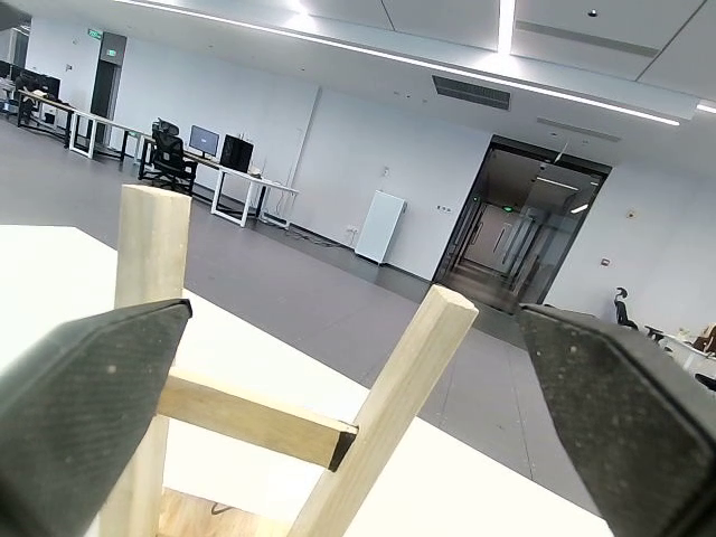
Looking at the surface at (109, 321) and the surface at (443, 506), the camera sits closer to the surface at (109, 321).
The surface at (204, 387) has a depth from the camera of 18.3 centimetres.
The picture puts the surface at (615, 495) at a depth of 6.1 centimetres.
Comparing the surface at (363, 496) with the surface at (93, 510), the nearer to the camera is the surface at (93, 510).
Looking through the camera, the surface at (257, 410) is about 18.5 centimetres away.
